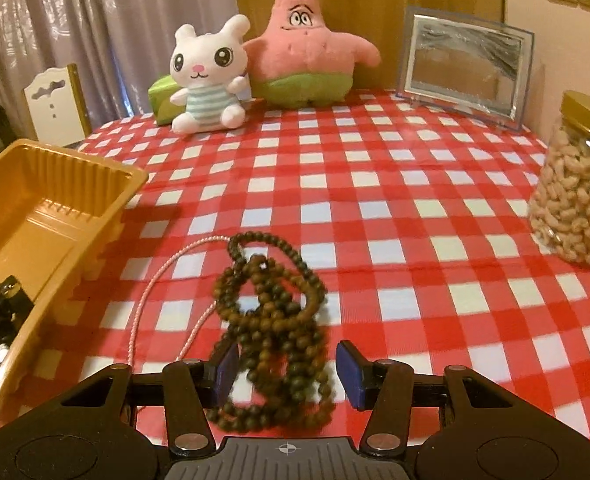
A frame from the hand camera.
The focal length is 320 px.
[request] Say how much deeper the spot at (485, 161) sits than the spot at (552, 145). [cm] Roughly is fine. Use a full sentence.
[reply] Behind the spot at (552, 145), at a greater camera distance, sits the spot at (485, 161), by 14 centimeters.
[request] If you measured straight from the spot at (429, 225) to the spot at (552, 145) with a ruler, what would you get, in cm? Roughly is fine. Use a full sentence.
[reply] The estimated distance from the spot at (552, 145) to the spot at (429, 225) is 15 centimeters.
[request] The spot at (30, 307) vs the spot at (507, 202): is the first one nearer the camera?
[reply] yes
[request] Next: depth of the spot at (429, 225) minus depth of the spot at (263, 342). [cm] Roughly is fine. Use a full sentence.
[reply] The camera's distance to the spot at (429, 225) is greater than its distance to the spot at (263, 342) by 9 centimeters.
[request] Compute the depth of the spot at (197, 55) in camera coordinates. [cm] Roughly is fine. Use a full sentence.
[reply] The range from the camera to the spot at (197, 55) is 42 centimeters.
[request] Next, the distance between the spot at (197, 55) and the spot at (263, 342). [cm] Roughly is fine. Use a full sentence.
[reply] The distance separating the spot at (197, 55) and the spot at (263, 342) is roughly 42 centimeters.
